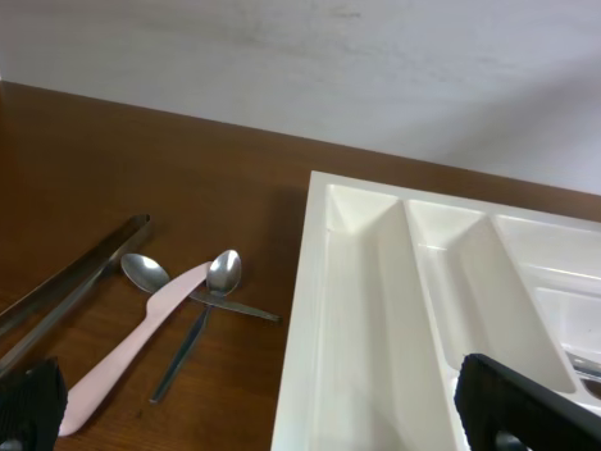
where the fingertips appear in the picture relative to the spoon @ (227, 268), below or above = below
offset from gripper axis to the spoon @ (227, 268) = left by 2.9 cm, down by 9.9 cm
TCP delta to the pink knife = left by 10.6 cm, down by 12.5 cm, forward by 11.1 cm
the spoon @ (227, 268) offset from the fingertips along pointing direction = 21.3 cm
